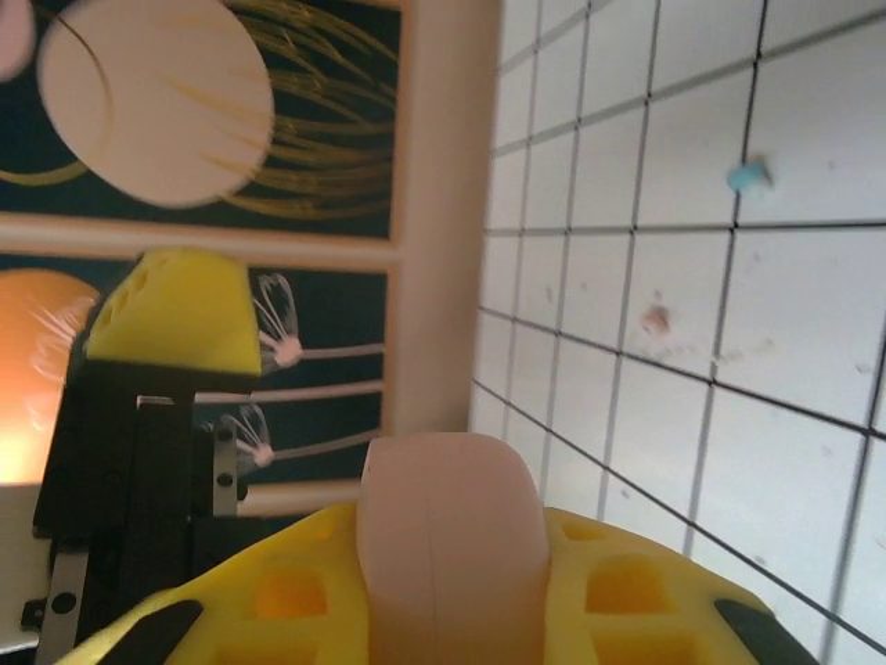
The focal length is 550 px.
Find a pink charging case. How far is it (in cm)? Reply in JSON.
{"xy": [443, 532], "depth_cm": 6.8}
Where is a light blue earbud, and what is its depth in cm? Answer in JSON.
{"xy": [748, 176], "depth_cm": 32.6}
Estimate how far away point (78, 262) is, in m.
0.657
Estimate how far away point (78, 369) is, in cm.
18.9
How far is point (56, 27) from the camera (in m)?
0.617
